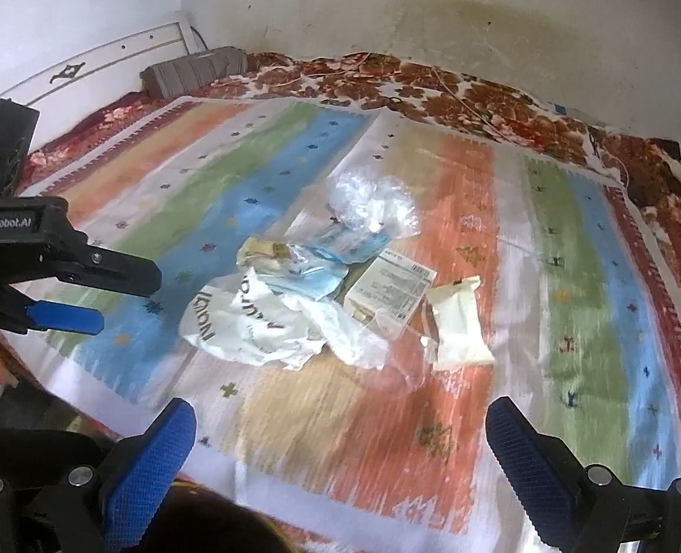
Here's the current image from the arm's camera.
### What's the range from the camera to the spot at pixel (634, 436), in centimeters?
I'd say 27.2cm.

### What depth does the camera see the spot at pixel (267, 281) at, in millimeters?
It's about 367mm away.

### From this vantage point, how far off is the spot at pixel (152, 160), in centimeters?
I'd say 68.1cm.

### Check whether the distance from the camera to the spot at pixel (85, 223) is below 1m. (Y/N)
Y.

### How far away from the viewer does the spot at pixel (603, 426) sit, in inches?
The camera is 11.3in from the spot at pixel (603, 426).

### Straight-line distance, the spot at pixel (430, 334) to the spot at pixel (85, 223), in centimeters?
57.9cm

